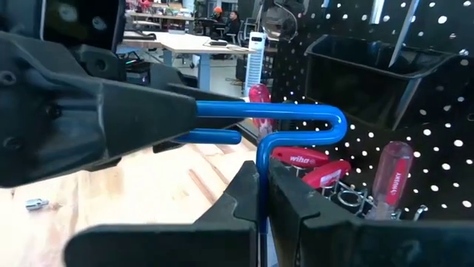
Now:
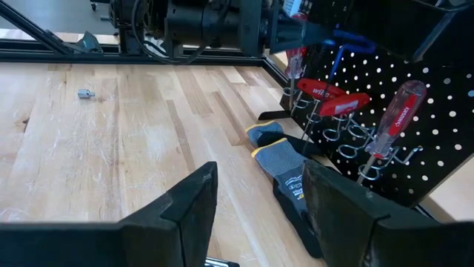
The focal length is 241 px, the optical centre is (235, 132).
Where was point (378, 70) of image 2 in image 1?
[352, 126]
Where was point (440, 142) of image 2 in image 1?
[444, 199]
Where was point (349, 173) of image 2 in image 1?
hidden
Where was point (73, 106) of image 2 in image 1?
[20, 223]
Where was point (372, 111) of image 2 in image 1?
[358, 170]
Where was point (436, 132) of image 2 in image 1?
[436, 188]
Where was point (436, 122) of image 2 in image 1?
[432, 177]
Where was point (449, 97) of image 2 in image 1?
[436, 149]
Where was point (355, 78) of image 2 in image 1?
hidden
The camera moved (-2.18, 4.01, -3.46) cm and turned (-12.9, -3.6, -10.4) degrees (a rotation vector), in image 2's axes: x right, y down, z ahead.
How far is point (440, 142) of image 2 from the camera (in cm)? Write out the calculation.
Match in image 1: (444, 199)
Lens distortion: small
With the camera's turn undone = (444, 199) rotated by (12.9, 3.6, 10.4) degrees = (448, 183)
Shift in y = 183 - 142 = 41 px
Pixels from centre = 183 - 132 = 51 px
Depth = (focal length · move down - pixels from centre · move ahead) / shift = (241 · 4.01 - 51 · (-3.46)) / 41 = (966.41 - (-176.46)) / 41 = 1142.87 / 41 = 27.9 cm
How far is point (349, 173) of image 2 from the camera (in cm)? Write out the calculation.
Match in image 1: hidden, so can't triangulate
Estimated depth ≈ 38.3 cm
